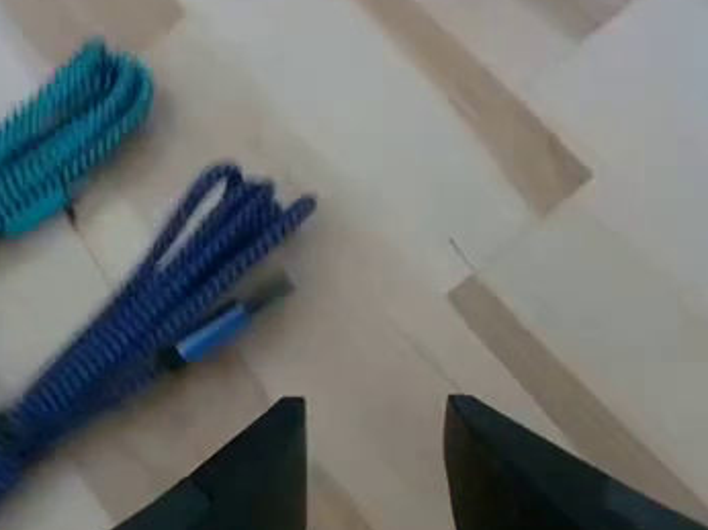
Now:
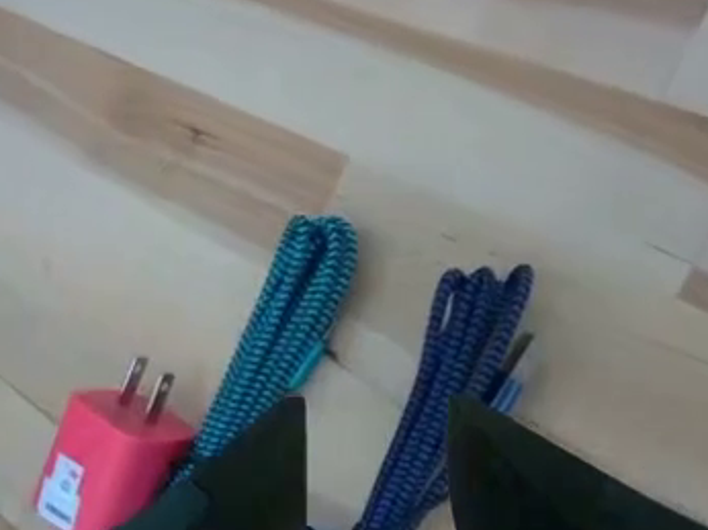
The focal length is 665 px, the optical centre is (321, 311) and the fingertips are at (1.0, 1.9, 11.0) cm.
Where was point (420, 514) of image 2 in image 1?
[80, 418]
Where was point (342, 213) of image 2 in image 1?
[148, 61]
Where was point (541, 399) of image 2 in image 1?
[268, 345]
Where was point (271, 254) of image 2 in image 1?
[49, 69]
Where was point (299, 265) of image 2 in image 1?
[72, 91]
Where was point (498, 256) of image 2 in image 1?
[291, 181]
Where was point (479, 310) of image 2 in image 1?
[239, 218]
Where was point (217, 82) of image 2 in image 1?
out of view
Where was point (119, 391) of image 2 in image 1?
out of view
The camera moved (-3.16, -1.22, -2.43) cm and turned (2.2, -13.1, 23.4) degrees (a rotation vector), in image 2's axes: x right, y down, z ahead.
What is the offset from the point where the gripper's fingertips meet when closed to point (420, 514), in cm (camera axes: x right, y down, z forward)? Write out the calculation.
Match in image 1: (80, 418)
Lens distortion: small
With the camera's turn undone = (80, 418) rotated by (-2.2, 13.1, -23.4) degrees = (300, 492)
Disparity in x = 300 - 420 = -120 px
Pixels from centre = 300 - 321 = -21 px
Depth = (focal length · move right - pixels from centre · move ahead) / disparity = (665 · (-3.16) - (-21) · (-2.43)) / (-120) = (-2101.4 - 51.03) / (-120) = -2152.43 / (-120) = 17.9 cm
Right of the camera = (x - centre x) · depth / focal length = (420 - 321) · 17.9 / 665 = 2.7 cm
Down from the camera = (y - centre y) · depth / focal length = (514 - 311) · 17.9 / 665 = 5.5 cm
Offset = (right, down, depth) - fingertips = (2.7, 5.5, 17.9) - (1.0, 1.9, 11.0) = (1.7, 3.6, 6.9) cm
Between the fingers? no
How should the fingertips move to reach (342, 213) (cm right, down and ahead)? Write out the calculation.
Match in image 1: (148, 61)
Lens distortion: small
With the camera's turn undone = (148, 61) rotated by (-2.2, 13.1, -23.4) degrees = (227, 154)
Disparity in x = 227 - 342 = -115 px
Pixels from centre = 227 - 321 = -94 px
Depth = (focal length · move right - pixels from centre · move ahead) / disparity = (665 · (-3.16) - (-94) · (-2.43)) / (-115) = (-2101.4 - 228.42) / (-115) = -2329.82 / (-115) = 20.3 cm
Right of the camera = (x - centre x) · depth / focal length = (342 - 321) · 20.3 / 665 = 0.6 cm
Down from the camera = (y - centre y) · depth / focal length = (213 - 311) · 20.3 / 665 = -3.0 cm
Offset = (right, down, depth) - fingertips = (0.6, -3.0, 20.3) - (1.0, 1.9, 11.0) = (-0.4, -4.9, 9.3) cm
Between the fingers? no
